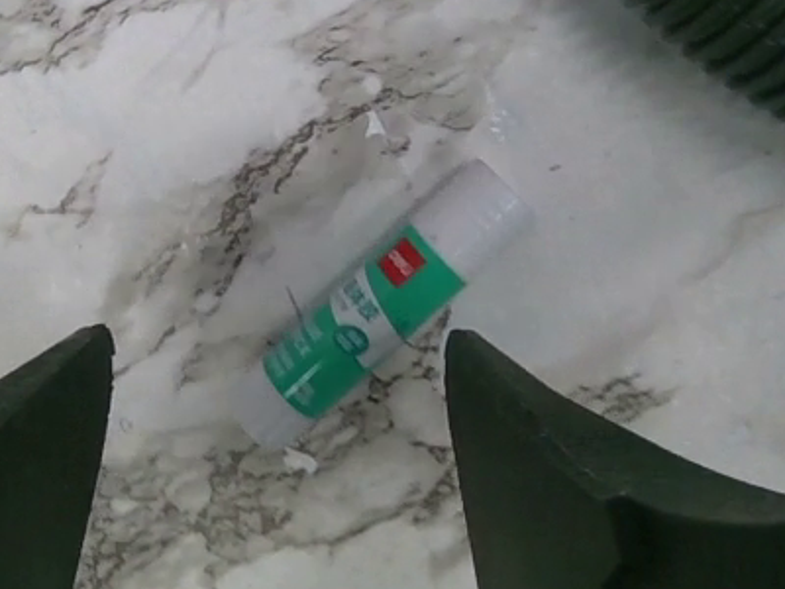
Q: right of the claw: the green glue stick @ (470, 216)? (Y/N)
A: Y.
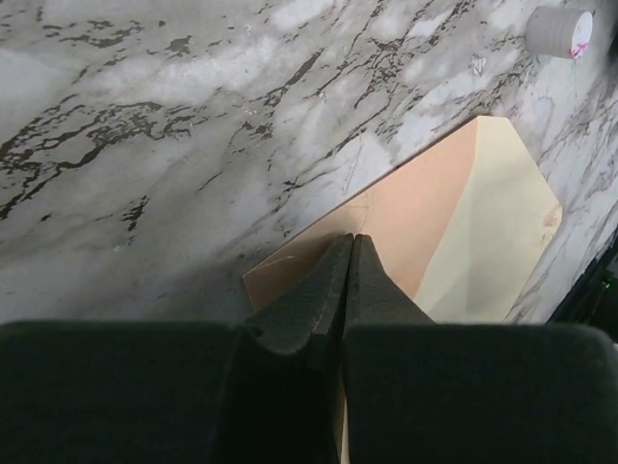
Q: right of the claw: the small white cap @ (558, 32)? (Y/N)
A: Y.
